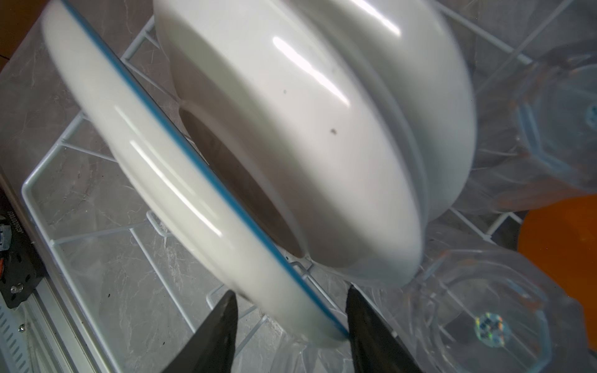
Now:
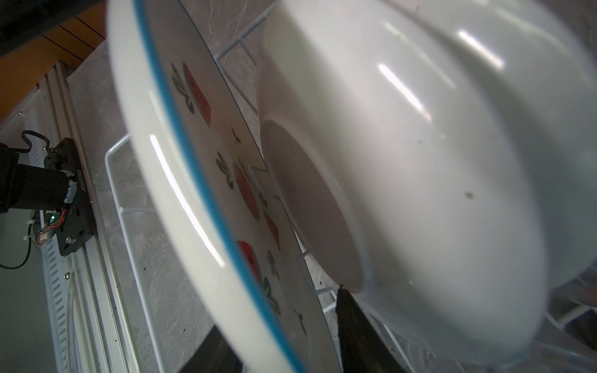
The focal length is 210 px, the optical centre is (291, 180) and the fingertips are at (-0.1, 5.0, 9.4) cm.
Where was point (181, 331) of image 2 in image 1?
[160, 345]
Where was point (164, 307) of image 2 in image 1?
[138, 328]
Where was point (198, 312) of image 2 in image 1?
[174, 321]
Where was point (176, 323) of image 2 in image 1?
[154, 338]
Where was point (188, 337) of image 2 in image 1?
[169, 348]
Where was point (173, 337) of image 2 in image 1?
[153, 354]
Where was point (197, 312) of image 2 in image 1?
[173, 322]
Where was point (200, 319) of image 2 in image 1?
[177, 327]
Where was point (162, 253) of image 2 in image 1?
[125, 274]
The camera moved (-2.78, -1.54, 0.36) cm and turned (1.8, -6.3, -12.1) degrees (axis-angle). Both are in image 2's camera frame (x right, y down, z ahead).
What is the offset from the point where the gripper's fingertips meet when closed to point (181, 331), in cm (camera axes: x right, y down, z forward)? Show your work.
Same point in image 1: (160, 345)
Lens distortion: small, but non-square pixels can throw off triangulation
Depth by eye: about 25.5 cm
Right of the camera: about -13.4 cm
Down from the camera: about 17.3 cm
From the fingertips = (right, down, depth) - fingertips = (-13.4, 17.3, 25.5) - (-0.1, 5.0, 9.4) = (-13.3, 12.3, 16.1) cm
Would the fingertips close on that exact spot? no
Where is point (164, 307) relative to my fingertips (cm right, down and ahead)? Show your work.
Same point in image 1: (138, 328)
Lens distortion: small, but non-square pixels can throw off triangulation
Depth by eye: about 27.0 cm
Right of the camera: about -16.4 cm
Down from the camera: about 15.4 cm
From the fingertips = (right, down, depth) - fingertips = (-16.4, 15.4, 27.0) - (-0.1, 5.0, 9.4) = (-16.3, 10.4, 17.6) cm
Would the fingertips close on that exact spot? no
